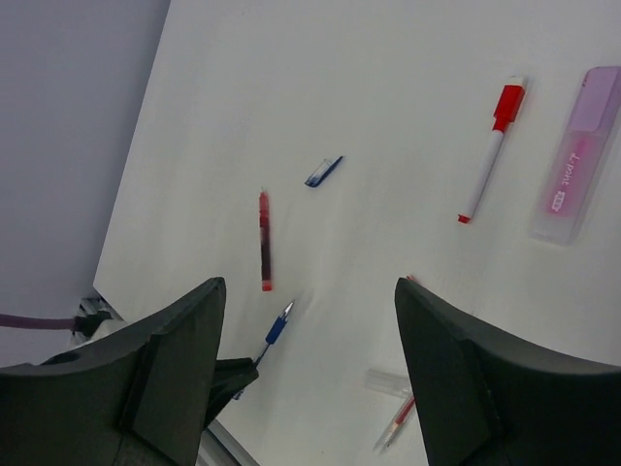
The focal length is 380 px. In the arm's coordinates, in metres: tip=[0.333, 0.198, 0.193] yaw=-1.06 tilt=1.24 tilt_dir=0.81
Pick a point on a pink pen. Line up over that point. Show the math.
Pink pen: at (564, 201)
Spot straight below the gripper: (468, 308)
Gap right in the image ≈ 0.071 m
Gap up in the image ≈ 0.066 m
Image right, in the arm's axes = (cos(yaw), sin(yaw)) = (cos(-1.06), sin(-1.06)) = (0.489, -0.872)
Image up, in the arm's axes = (-sin(yaw), cos(yaw)) = (0.872, 0.489)
Move = gap right × image right + gap up × image up = 0.071 × (0.489, -0.872) + 0.066 × (0.872, 0.489) = (0.092, -0.030) m
New position = tip + move = (0.333, 0.198) + (0.092, -0.030) = (0.425, 0.168) m
Length of the move = √(0.092² + (-0.030)²) = 0.097 m
Already lined up (within 0.02 m)? 0.097 ≥ 0.02, so no
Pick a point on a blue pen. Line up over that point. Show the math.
Blue pen: at (281, 320)
Spot straight below the gripper: (468, 308)
Gap right in the image ≈ -0.189 m
Gap up in the image ≈ -0.004 m
Image right, in the arm's axes = (cos(yaw), sin(yaw)) = (cos(-1.06), sin(-1.06)) = (0.489, -0.872)
Image up, in the arm's axes = (-sin(yaw), cos(yaw)) = (0.872, 0.489)
Move = gap right × image right + gap up × image up = -0.189 × (0.489, -0.872) + (-0.004) × (0.872, 0.489) = (-0.096, 0.163) m
New position = tip + move = (0.333, 0.198) + (-0.096, 0.163) = (0.237, 0.361) m
Length of the move = √((-0.096)² + 0.163²) = 0.189 m
Already lined up (within 0.02 m)? 0.189 ≥ 0.02, so no
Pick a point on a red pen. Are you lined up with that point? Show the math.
Red pen: at (264, 201)
Spot straight below the gripper: (468, 308)
Gap right in the image ≈ -0.218 m
Gap up in the image ≈ 0.133 m
Image right, in the arm's axes = (cos(yaw), sin(yaw)) = (cos(-1.06), sin(-1.06)) = (0.489, -0.872)
Image up, in the arm's axes = (-sin(yaw), cos(yaw)) = (0.872, 0.489)
Move = gap right × image right + gap up × image up = -0.218 × (0.489, -0.872) + 0.133 × (0.872, 0.489) = (0.009, 0.255) m
New position = tip + move = (0.333, 0.198) + (0.009, 0.255) = (0.342, 0.453) m
Length of the move = √(0.009² + 0.255²) = 0.255 m
Lined up (within 0.02 m)? 0.255 ≥ 0.02, so no
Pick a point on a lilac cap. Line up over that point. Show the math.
Lilac cap: at (598, 102)
Spot straight below the gripper: (468, 308)
Gap right in the image ≈ 0.100 m
Gap up in the image ≈ 0.126 m
Image right, in the arm's axes = (cos(yaw), sin(yaw)) = (cos(-1.06), sin(-1.06)) = (0.489, -0.872)
Image up, in the arm's axes = (-sin(yaw), cos(yaw)) = (0.872, 0.489)
Move = gap right × image right + gap up × image up = 0.100 × (0.489, -0.872) + 0.126 × (0.872, 0.489) = (0.159, -0.026) m
New position = tip + move = (0.333, 0.198) + (0.159, -0.026) = (0.492, 0.172) m
Length of the move = √(0.159² + (-0.026)²) = 0.161 m
Already lined up (within 0.02 m)? 0.161 ≥ 0.02, so no
